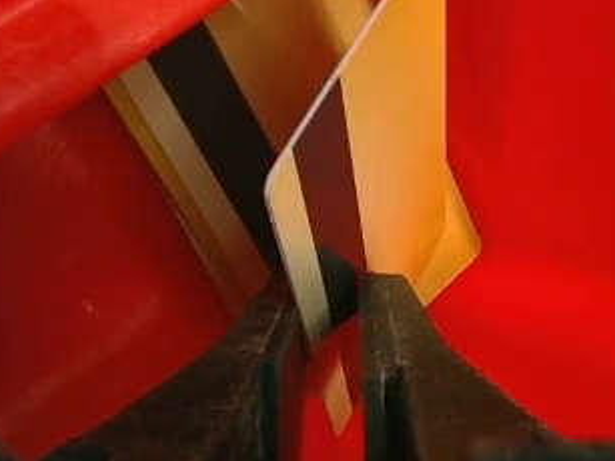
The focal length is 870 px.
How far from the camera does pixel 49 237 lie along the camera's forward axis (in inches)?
5.94

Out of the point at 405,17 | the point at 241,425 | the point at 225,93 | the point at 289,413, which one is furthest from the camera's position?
the point at 225,93

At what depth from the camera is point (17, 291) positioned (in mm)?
150

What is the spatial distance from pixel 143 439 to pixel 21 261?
78 mm

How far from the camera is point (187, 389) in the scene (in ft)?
0.311

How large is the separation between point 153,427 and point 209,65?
85 mm

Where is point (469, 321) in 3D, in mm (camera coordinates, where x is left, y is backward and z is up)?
(-35, -187, -20)

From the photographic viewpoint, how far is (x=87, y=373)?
0.159m

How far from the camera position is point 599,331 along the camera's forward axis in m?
0.165

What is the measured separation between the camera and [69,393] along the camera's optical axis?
0.158 metres

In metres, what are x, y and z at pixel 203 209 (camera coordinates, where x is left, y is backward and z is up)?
(0.018, -0.159, 0.004)

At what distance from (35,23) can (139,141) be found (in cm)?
8.4

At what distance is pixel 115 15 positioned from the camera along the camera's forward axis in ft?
0.237

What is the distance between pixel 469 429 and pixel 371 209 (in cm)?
7.0

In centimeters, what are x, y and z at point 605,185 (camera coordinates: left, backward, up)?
(-5.5, -15.5, 0.8)

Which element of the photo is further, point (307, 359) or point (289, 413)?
point (307, 359)

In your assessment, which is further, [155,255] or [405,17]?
[155,255]

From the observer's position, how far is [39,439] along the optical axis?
15.7 centimetres

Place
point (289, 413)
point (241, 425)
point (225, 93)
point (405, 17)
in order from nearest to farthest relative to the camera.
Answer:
point (241, 425) → point (289, 413) → point (405, 17) → point (225, 93)

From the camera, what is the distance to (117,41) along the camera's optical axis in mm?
73

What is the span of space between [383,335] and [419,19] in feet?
0.177

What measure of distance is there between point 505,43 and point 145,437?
101 millimetres
